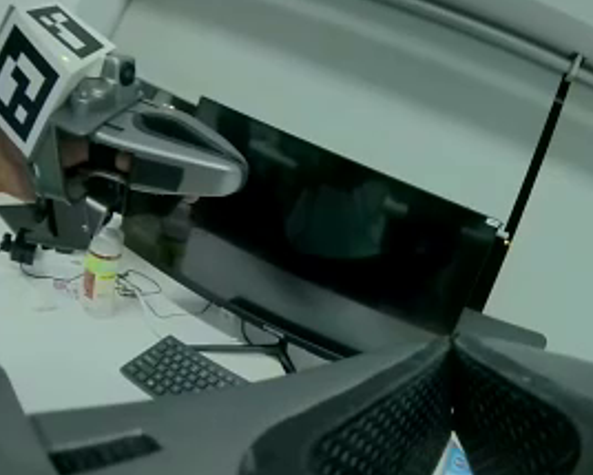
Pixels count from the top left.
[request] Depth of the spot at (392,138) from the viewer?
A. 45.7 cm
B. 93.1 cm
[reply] B
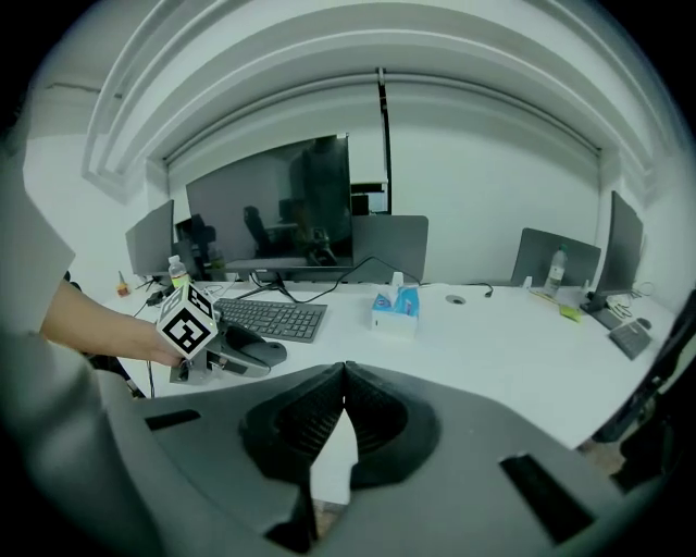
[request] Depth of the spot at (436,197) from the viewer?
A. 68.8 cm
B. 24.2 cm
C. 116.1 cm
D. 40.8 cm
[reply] A
